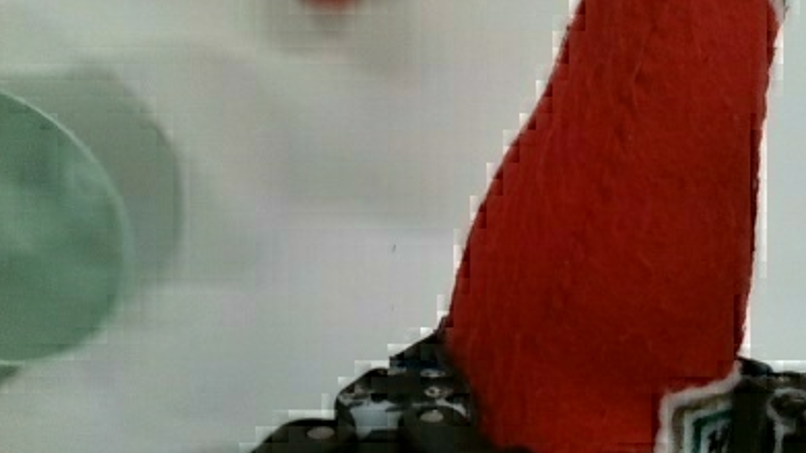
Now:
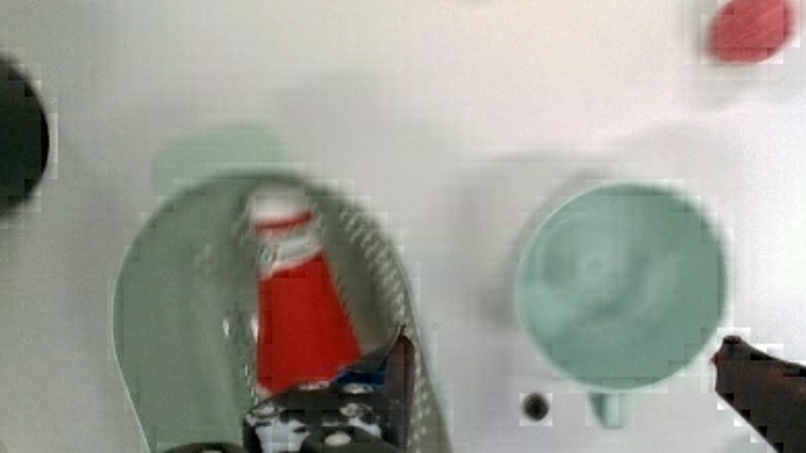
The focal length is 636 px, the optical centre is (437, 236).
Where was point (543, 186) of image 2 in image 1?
out of view
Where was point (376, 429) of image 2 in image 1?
on the gripper
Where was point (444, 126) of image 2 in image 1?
out of view
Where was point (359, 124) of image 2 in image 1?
out of view
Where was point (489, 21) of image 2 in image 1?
out of view
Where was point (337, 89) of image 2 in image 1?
out of view
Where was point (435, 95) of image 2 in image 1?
out of view
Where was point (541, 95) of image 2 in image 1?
out of view
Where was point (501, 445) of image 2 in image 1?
out of view
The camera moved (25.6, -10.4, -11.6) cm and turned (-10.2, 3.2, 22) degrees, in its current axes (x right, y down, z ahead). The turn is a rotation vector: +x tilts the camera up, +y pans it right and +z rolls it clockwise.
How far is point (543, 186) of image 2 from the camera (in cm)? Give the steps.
Same point in image 1: out of view, so can't triangulate
Depth ≈ 43.2 cm
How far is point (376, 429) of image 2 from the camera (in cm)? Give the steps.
Same point in image 1: it moves with the camera, so can't triangulate
Depth ≈ 10.6 cm
